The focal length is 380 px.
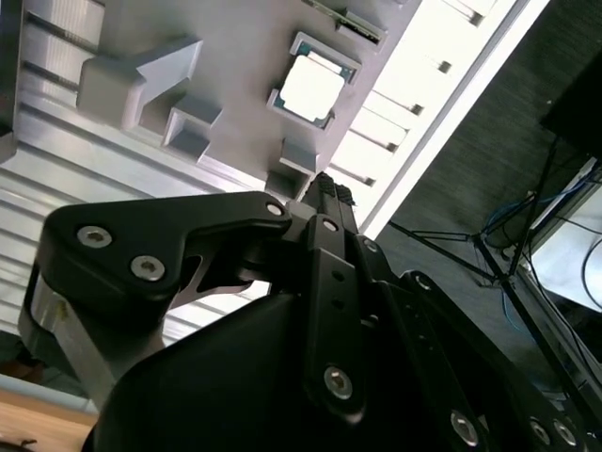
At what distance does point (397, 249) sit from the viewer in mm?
1442

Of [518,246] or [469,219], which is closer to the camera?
[518,246]

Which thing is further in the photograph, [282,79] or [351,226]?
[282,79]

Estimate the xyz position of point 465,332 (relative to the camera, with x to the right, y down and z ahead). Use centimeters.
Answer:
(4.5, 3.0, 10.1)

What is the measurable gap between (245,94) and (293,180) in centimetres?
8.9

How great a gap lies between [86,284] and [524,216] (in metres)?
1.422

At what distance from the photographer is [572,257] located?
125.8 cm

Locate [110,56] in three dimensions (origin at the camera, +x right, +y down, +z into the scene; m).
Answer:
(-0.158, -0.140, 0.310)

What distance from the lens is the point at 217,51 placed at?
30.3 centimetres

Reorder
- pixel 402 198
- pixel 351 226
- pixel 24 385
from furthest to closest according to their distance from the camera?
pixel 24 385 > pixel 402 198 > pixel 351 226

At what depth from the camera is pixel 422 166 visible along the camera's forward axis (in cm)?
35.6

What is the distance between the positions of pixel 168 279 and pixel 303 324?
28 millimetres

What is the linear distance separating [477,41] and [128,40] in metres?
0.283

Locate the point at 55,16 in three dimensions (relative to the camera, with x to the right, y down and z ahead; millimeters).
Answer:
(-197, -168, 299)

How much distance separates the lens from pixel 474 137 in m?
1.193

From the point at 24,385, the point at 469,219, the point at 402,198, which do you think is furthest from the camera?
the point at 469,219

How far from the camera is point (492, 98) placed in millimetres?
1123

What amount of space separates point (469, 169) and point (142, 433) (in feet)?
4.469

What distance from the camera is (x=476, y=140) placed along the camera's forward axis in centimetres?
120.1

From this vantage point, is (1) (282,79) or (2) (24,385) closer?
(1) (282,79)

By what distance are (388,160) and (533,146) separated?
1098 millimetres

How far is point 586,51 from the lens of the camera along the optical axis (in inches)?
41.00

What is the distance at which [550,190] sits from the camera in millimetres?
1238
